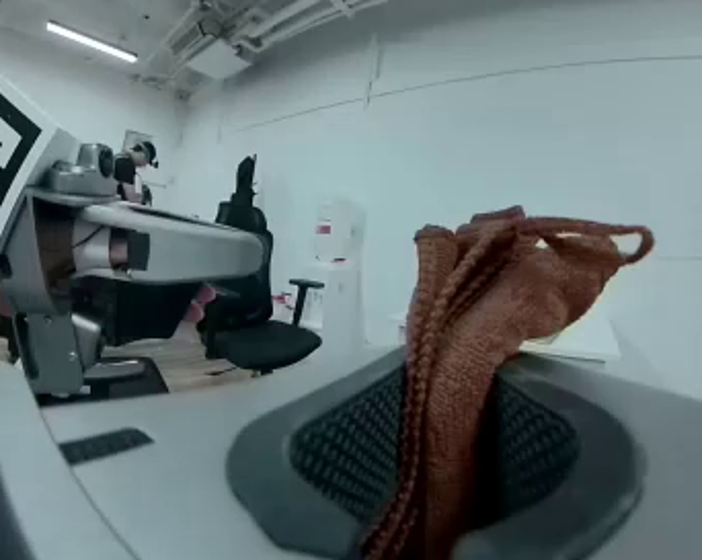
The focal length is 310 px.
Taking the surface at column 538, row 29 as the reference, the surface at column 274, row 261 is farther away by 1.8 m.
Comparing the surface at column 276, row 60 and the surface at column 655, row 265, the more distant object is the surface at column 276, row 60.
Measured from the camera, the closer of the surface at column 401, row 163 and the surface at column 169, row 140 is the surface at column 401, row 163.
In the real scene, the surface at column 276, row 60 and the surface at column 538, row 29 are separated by 3.1 m, point to point.
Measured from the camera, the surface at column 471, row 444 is 0.1 m away.
